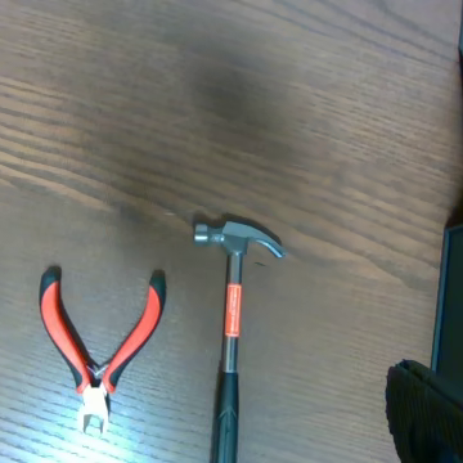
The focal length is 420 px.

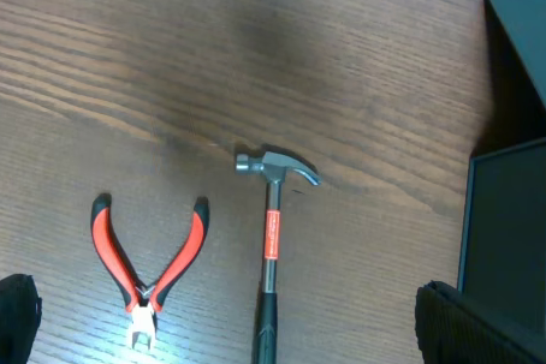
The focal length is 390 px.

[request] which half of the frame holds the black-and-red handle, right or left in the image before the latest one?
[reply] left
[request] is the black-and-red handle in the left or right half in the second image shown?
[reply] left
